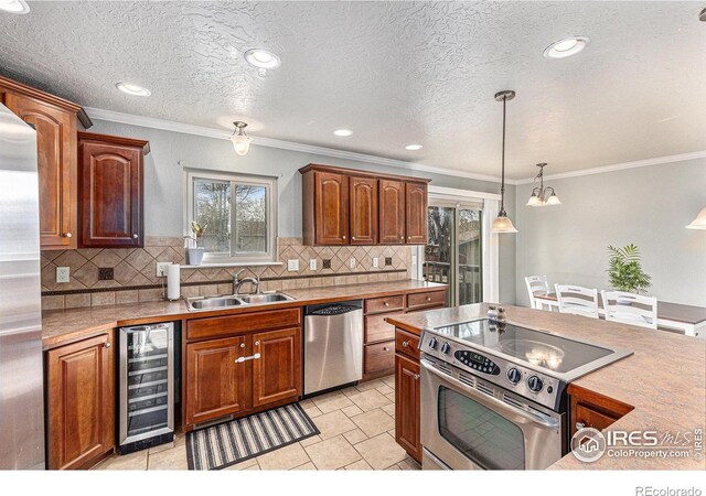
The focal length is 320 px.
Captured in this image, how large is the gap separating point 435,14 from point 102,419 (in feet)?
9.32

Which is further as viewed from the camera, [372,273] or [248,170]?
[372,273]

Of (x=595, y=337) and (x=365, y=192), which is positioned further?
(x=365, y=192)

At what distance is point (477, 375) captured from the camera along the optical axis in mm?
1426

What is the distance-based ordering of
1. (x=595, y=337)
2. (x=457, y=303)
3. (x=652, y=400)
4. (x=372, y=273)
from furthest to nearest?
(x=457, y=303) → (x=372, y=273) → (x=595, y=337) → (x=652, y=400)

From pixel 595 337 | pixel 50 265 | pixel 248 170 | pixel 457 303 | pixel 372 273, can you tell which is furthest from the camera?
pixel 457 303

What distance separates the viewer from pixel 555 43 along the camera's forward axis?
5.24ft

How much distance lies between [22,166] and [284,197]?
2.16 metres

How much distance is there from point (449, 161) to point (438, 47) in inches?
99.6

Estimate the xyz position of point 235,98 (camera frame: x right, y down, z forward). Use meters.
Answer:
(-0.83, -1.06, 2.25)

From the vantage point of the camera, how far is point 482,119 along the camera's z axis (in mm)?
2633

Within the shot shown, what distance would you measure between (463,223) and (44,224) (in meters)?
4.56

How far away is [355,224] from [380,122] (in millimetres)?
1056

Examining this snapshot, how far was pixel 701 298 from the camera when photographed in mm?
3475

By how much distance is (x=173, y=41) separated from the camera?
1596 millimetres

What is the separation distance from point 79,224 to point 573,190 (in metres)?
5.54

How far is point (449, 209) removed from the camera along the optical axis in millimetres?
4652

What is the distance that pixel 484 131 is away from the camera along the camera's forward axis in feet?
9.62

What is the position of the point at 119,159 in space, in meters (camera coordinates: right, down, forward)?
(-1.66, -0.63, 2.27)

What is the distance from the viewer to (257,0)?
4.31ft

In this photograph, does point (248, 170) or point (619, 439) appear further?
point (248, 170)

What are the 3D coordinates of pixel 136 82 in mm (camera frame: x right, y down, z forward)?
(-1367, -1047, 2010)

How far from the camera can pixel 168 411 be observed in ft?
7.12
